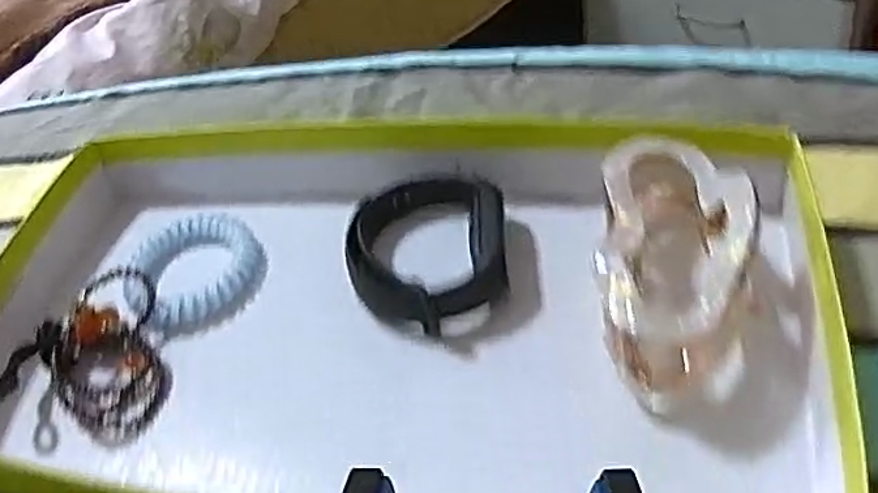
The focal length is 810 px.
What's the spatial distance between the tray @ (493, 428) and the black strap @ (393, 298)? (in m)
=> About 0.052 m apart.
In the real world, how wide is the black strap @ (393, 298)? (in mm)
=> Roughly 51 mm.
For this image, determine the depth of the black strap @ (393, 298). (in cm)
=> Estimated at 24.4 cm.
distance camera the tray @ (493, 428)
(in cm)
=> Roughly 22.4 cm from the viewpoint.
